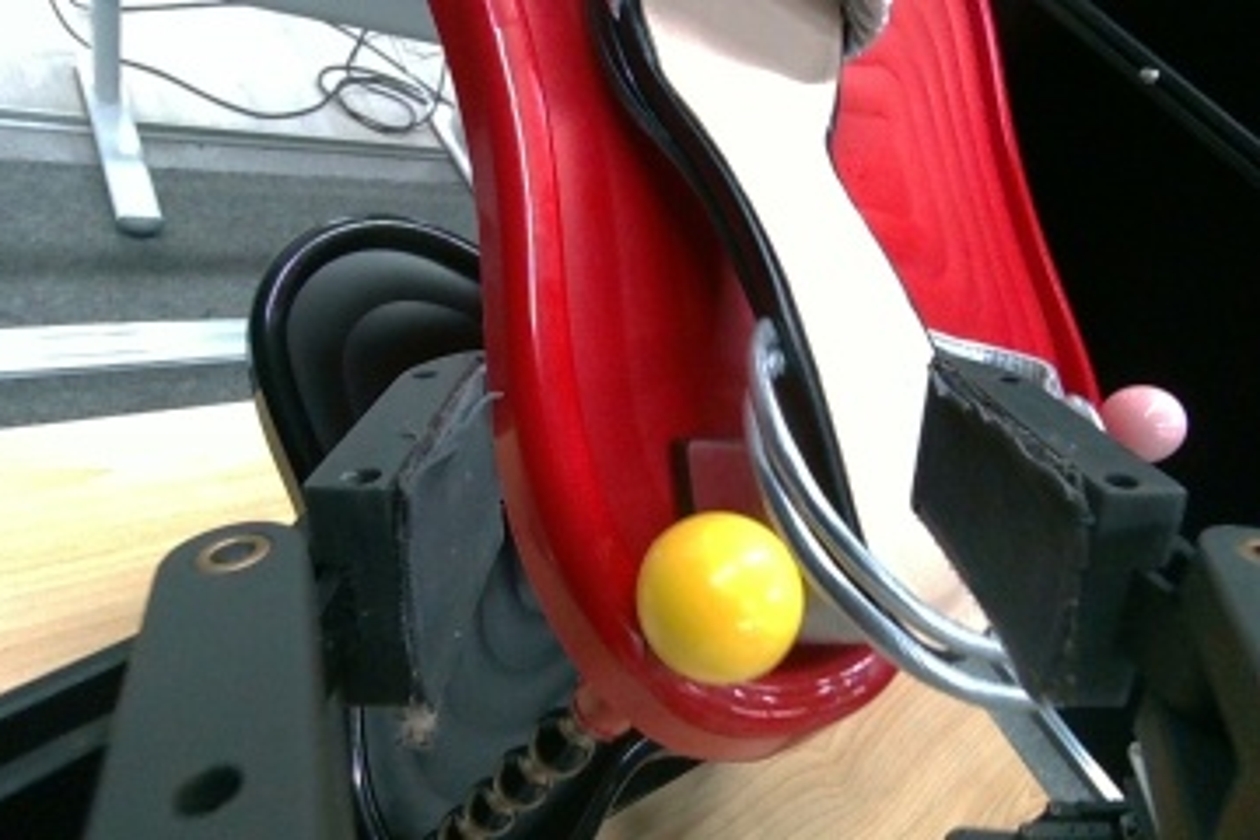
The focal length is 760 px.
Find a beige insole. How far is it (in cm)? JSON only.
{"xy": [747, 50], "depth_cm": 19.7}
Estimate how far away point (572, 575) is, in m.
0.15
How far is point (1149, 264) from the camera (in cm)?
104.5
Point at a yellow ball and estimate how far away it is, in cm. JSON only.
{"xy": [719, 593], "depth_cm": 13.4}
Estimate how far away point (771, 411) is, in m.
0.12
